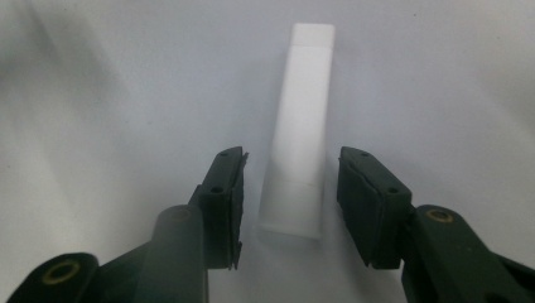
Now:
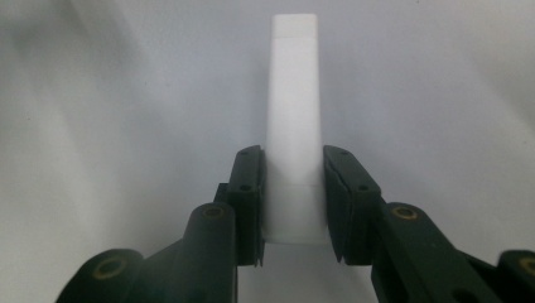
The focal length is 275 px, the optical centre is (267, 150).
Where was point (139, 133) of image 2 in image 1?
[121, 173]
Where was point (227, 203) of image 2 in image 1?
on the gripper
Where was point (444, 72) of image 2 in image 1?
[445, 91]
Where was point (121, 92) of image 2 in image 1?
[102, 130]
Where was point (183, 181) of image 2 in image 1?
hidden
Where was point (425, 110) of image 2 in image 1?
[426, 136]
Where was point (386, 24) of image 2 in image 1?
[379, 40]
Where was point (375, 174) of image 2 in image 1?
hidden
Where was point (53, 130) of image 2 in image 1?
[34, 173]
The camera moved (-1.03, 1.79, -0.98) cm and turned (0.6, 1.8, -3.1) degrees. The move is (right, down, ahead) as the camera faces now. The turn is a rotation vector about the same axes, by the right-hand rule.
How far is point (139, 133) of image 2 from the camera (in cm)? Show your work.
Same point in image 1: (121, 173)
Lens distortion: small
Without the rotation = (121, 173) rotated by (-0.6, -1.8, 3.1) degrees = (108, 168)
Disparity in y = 168 - 133 = 35 px
Pixels from centre = 168 - 150 = 18 px
Depth = (focal length × move down - pixels from centre × move ahead) / disparity = (275 × 1.79 - 18 × (-0.98)) / 35 = (492.25 - (-17.64)) / 35 = 509.89 / 35 = 14.6 cm
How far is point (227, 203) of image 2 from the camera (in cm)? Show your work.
Same point in image 1: it moves with the camera, so can't triangulate
Depth by eye ≈ 7.0 cm
